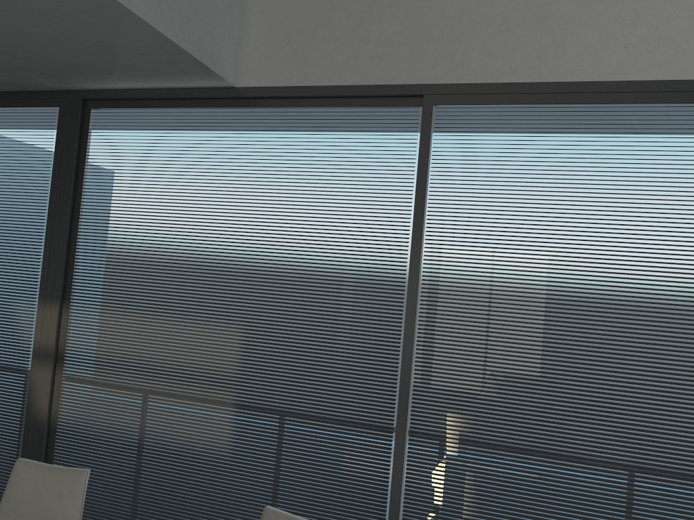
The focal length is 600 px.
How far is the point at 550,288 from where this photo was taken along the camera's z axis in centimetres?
257

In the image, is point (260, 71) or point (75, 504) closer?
point (75, 504)

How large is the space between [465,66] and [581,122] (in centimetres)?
57

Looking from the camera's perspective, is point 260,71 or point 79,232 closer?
point 260,71

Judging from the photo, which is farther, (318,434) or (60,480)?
(318,434)

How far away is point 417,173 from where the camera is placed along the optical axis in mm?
2765

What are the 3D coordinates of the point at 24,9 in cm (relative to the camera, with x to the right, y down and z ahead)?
(-126, -98, 235)

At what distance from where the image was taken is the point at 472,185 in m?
2.68

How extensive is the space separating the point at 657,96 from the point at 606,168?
13.8 inches

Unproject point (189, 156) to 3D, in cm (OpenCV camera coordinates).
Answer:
(-83, -55, 316)

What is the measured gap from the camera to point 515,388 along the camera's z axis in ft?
8.46

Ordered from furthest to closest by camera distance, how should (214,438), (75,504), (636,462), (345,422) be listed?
(214,438) > (345,422) > (636,462) > (75,504)

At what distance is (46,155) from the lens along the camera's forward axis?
11.2ft

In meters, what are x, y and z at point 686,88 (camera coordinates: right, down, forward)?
(1.39, -0.70, 2.46)

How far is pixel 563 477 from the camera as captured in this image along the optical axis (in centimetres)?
250

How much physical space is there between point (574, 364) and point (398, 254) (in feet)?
2.91

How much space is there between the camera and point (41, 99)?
3432 mm

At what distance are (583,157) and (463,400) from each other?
1169mm

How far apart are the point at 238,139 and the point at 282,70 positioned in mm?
411

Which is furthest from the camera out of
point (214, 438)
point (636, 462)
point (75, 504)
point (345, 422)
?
point (214, 438)

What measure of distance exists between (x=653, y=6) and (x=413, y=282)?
1.54 m

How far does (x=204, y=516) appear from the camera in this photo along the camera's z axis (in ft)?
9.74

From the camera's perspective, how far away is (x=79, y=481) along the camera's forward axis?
223cm
